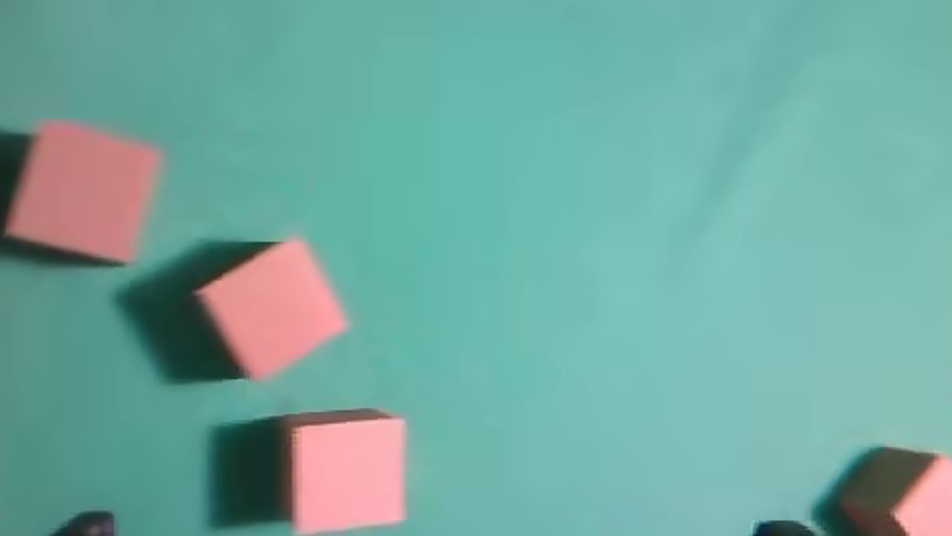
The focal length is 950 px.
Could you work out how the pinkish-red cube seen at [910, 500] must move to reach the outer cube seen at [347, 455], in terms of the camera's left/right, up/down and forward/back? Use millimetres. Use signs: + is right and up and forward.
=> [-187, +24, -57]
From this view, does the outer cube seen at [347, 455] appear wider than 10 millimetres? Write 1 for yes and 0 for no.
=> 1
